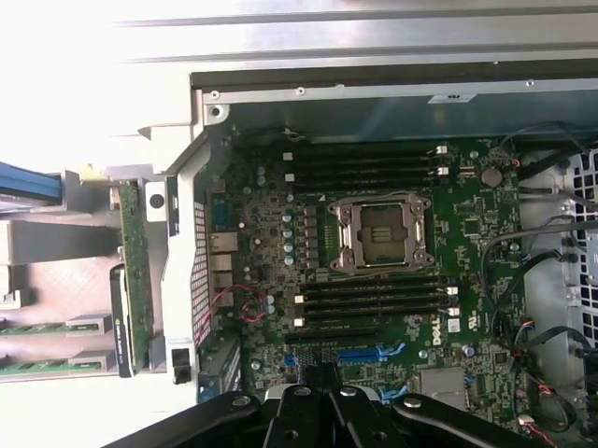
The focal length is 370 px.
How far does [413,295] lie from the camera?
1.178 ft

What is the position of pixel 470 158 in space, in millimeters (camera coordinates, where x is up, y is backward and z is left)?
(70, -367, -173)

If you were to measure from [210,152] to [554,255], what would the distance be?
0.344 meters

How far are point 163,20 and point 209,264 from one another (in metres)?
0.267

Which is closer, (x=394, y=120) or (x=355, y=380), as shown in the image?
(x=394, y=120)

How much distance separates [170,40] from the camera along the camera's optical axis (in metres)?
0.384

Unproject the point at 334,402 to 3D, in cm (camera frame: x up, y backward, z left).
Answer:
(-4.8, -10.1, -1.0)

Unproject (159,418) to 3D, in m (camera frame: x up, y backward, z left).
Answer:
(-0.193, -0.369, 0.141)

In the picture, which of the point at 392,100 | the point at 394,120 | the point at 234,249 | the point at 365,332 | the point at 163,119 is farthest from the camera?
the point at 365,332

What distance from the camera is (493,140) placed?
36.4cm

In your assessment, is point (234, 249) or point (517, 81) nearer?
point (517, 81)

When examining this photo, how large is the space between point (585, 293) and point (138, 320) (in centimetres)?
42.7

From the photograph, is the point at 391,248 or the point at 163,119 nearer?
the point at 163,119

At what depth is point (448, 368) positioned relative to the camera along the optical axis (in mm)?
357

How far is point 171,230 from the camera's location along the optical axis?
0.225 m

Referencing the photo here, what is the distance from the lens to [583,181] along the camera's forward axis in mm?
364

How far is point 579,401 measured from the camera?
14.32 inches

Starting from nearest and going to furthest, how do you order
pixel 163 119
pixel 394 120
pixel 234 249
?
pixel 163 119 < pixel 394 120 < pixel 234 249

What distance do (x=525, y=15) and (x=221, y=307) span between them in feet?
1.455

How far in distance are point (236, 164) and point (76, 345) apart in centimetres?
24.1

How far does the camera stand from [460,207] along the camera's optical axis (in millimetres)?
365

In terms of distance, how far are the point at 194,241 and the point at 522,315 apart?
0.327 metres

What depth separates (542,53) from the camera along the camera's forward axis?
15.35 inches
